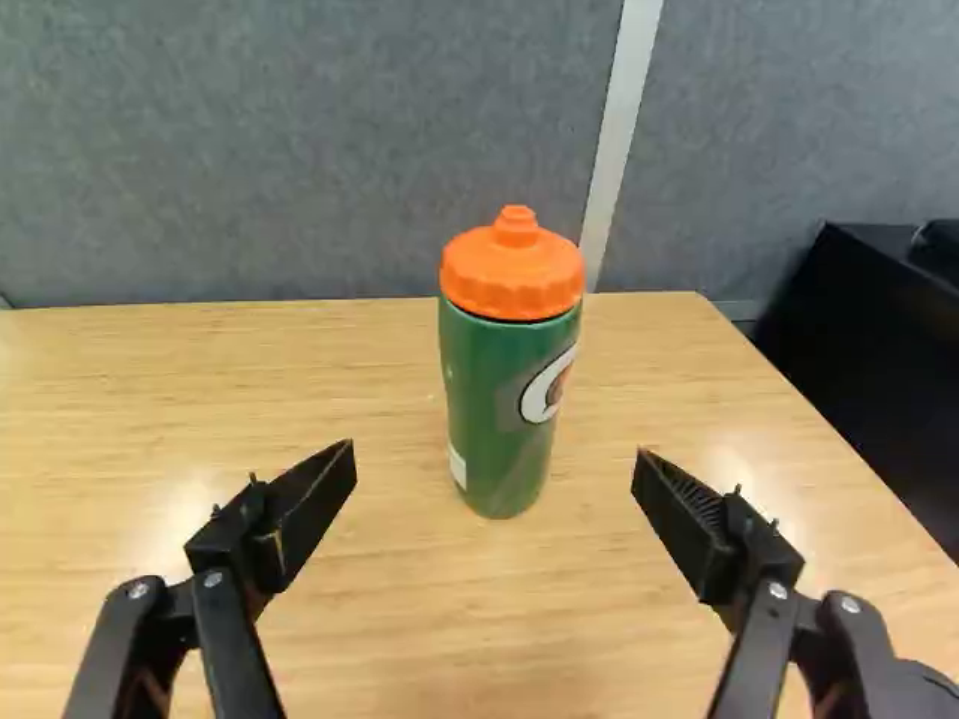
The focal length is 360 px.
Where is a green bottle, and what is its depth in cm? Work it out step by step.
Pixel: (487, 367)
Edges: (440, 359), (572, 364)
Size in the image = √((572 - 440)² + (364 - 359)²) = 132 px
Physical size ≈ 7.1 cm
Depth = focal length · physical size / size in the image = 360 · 7.1 / 132 = 19.4 cm
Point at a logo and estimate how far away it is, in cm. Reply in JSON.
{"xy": [546, 388], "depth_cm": 19.2}
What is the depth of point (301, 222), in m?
0.461
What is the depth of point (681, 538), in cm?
13.8
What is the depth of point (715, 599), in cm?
11.6
